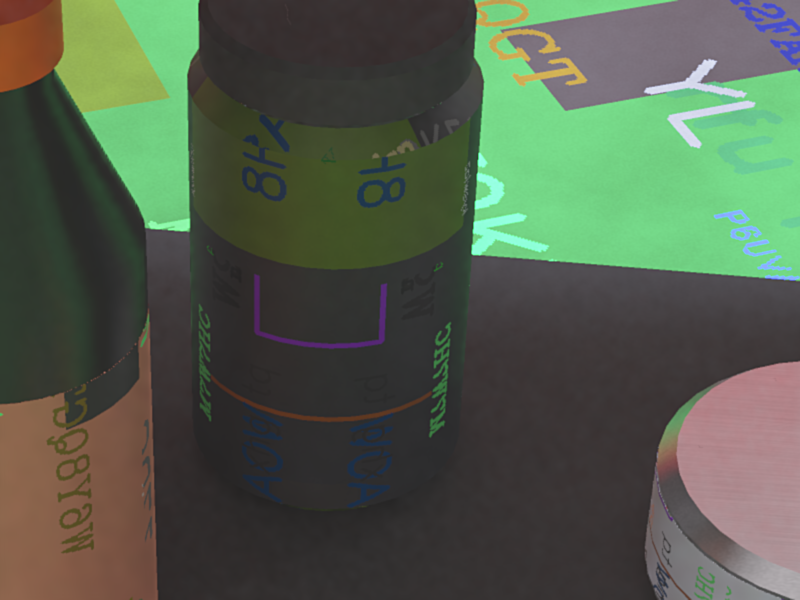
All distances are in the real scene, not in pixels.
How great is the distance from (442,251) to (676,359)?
11.4cm

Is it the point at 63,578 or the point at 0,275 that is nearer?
the point at 0,275

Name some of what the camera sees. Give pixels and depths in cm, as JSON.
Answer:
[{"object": "jar", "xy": [331, 242], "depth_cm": 51.2}]

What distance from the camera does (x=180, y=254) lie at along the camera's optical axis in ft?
2.126

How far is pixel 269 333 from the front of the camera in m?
0.531

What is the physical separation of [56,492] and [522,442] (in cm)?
17.2

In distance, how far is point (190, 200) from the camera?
537mm

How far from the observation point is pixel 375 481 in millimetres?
556

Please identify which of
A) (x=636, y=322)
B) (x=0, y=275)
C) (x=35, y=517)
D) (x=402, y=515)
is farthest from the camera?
(x=636, y=322)

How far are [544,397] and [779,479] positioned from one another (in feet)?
0.297

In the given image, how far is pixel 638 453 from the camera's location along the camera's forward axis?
589 millimetres

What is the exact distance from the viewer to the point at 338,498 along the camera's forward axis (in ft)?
1.827

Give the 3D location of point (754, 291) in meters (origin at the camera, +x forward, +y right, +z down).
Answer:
(0.645, 0.097, -0.002)

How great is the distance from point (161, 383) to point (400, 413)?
0.272ft

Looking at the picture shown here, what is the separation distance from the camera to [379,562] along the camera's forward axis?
553 millimetres

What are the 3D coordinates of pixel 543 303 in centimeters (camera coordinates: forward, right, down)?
(63.7, 3.9, 0.1)

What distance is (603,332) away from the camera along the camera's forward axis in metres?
0.627

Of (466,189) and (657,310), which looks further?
(657,310)
